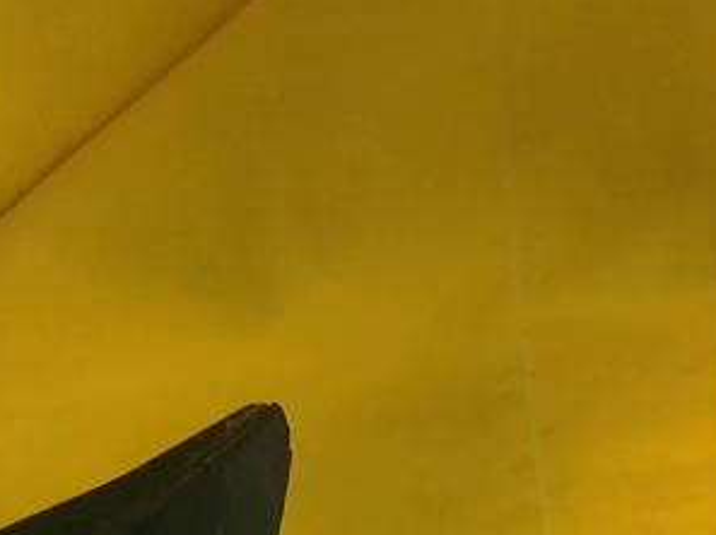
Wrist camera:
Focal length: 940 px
Prompt: hey which is further back, the spot at [263, 447] or the spot at [432, 201]
Response: The spot at [432, 201]

Prompt: What's the z-distance of the spot at [261, 206] from the camera?
Response: Approximately 0.167 metres

Prompt: How far back from the lens is the spot at [365, 427]?
Response: Approximately 0.198 metres

Prompt: The spot at [647, 350] is how far from the camera?
Response: Approximately 0.185 metres

Prompt: the camera and the spot at [476, 478] more than 0.1 metres apart?
Response: Yes

Prompt: The spot at [649, 189] — depth?
Response: Approximately 0.165 metres

